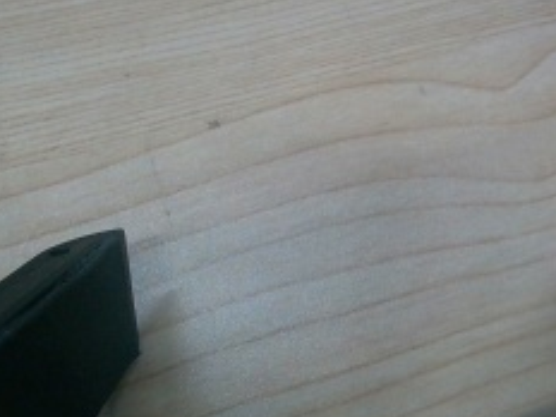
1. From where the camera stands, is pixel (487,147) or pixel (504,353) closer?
pixel (504,353)
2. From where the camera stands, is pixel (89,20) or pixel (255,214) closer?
pixel (255,214)
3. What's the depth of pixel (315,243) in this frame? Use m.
0.106 m
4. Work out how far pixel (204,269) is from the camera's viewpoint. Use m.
0.106 m
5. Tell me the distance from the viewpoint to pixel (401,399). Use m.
0.090 m
